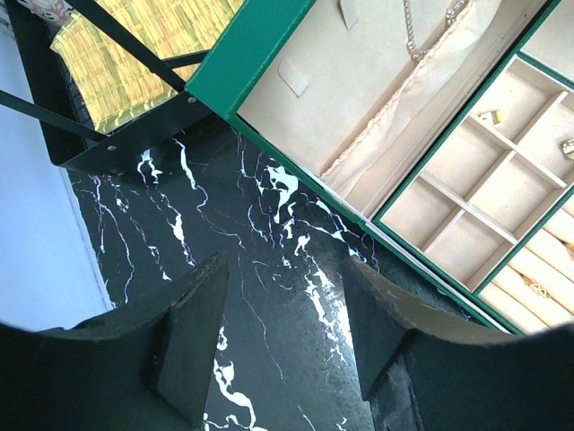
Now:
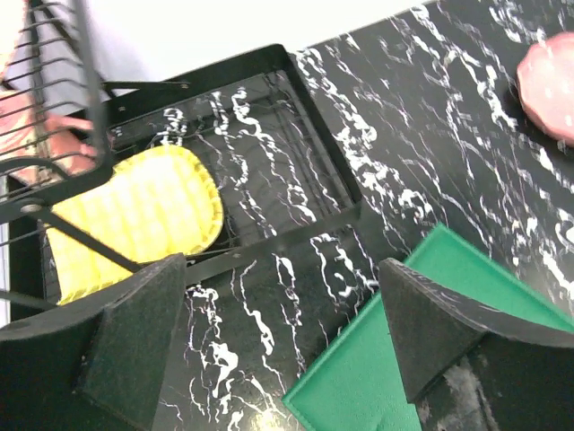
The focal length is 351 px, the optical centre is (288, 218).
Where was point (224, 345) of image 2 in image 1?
[281, 168]
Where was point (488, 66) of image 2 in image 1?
out of view
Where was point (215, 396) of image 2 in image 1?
[277, 221]
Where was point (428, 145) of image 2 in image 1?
out of view
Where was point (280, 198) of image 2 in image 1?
out of view
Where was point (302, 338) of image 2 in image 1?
hidden
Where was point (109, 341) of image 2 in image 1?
on the gripper
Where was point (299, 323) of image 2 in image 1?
hidden
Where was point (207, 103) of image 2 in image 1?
out of view
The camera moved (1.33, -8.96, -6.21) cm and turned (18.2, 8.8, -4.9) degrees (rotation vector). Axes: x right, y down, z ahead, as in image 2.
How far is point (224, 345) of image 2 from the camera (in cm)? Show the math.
Match in image 1: (281, 168)
Lens distortion: small
Without the rotation = (281, 168) rotated by (-18.2, -8.8, 4.9) degrees = (225, 278)
Shift in y = 278 - 345 = -67 px
Pixels from centre = 278 - 218 = 60 px
Depth = (focal length · move down - pixels from centre · move ahead) / shift = (351 · (-8.96) - 60 · (-6.21)) / (-67) = (-3144.96 - (-372.6)) / (-67) = -2772.36 / (-67) = 41.4 cm
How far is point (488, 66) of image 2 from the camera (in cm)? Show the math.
Match in image 1: out of view, so can't triangulate
Estimated depth ≈ 53.3 cm
